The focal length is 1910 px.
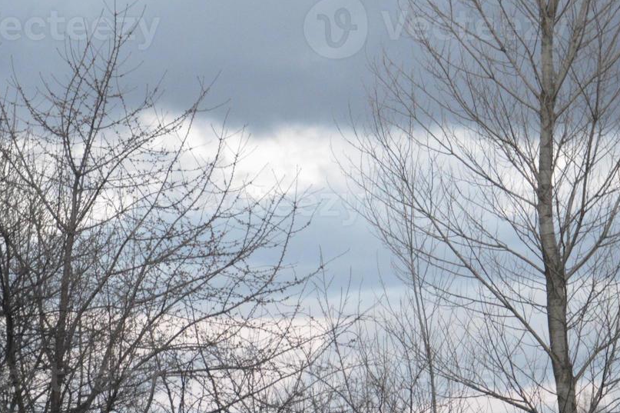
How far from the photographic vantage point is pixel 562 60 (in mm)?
15986

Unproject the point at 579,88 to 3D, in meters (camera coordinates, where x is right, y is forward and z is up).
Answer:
(2.24, 15.79, 0.98)

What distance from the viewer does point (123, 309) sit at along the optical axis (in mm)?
17186

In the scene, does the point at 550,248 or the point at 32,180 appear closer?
the point at 550,248

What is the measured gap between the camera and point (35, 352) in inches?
673

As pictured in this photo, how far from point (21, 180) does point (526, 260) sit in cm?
546

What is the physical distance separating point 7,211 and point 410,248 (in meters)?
4.52

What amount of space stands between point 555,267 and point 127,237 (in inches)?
184

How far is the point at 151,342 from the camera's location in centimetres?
1709

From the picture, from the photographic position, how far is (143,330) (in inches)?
670

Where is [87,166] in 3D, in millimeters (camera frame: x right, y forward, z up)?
(-2114, 18235, 379)

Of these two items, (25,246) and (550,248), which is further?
(25,246)

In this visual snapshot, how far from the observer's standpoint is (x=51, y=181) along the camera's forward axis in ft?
60.2

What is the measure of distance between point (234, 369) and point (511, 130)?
11.5 feet

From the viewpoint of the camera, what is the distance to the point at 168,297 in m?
17.6

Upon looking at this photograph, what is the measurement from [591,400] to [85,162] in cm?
562

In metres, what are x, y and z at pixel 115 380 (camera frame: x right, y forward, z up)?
(-1.69, 16.65, -1.51)

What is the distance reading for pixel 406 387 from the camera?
1896 cm

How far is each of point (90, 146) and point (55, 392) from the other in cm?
277

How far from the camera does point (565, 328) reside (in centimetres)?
1507
